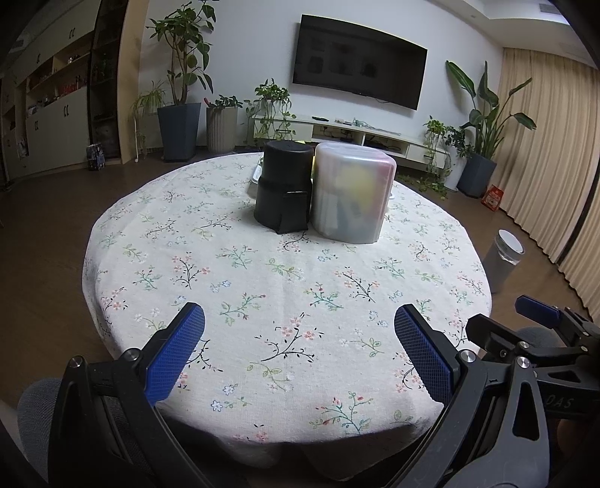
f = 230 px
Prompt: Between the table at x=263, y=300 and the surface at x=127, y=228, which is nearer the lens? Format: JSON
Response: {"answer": "table at x=263, y=300"}

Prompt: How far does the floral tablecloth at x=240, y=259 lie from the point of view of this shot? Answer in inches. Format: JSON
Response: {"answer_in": 10.6}

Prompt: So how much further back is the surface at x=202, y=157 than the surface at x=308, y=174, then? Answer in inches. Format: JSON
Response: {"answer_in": 62.8}

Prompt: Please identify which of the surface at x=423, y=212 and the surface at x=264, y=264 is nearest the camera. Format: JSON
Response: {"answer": "surface at x=264, y=264"}

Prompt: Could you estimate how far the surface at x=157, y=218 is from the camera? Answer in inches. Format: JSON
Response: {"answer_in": 12.4}

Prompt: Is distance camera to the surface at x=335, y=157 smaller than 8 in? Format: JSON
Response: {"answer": false}

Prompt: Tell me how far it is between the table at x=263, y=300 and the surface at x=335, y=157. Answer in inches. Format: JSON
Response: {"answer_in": 7.3}

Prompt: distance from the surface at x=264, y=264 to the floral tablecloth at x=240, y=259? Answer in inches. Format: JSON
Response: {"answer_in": 1.2}

